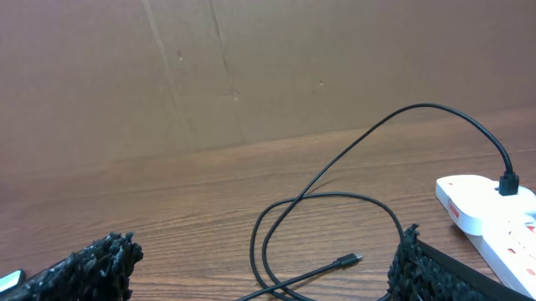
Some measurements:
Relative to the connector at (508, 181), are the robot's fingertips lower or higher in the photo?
Lower

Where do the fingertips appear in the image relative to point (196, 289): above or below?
Above

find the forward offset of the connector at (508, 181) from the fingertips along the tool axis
~15.1 cm

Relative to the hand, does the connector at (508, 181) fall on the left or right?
Right

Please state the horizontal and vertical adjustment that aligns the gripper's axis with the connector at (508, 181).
Right: 23.1 cm; down: 6.3 cm

